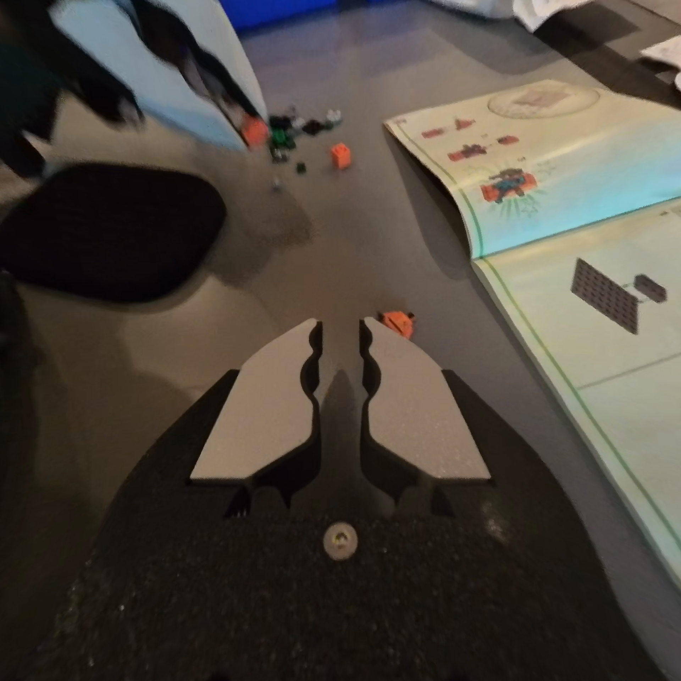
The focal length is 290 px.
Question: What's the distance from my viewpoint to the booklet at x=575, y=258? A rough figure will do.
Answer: 0.19 m

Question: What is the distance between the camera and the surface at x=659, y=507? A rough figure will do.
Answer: 0.13 m

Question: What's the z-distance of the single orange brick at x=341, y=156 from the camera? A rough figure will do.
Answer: 0.25 m

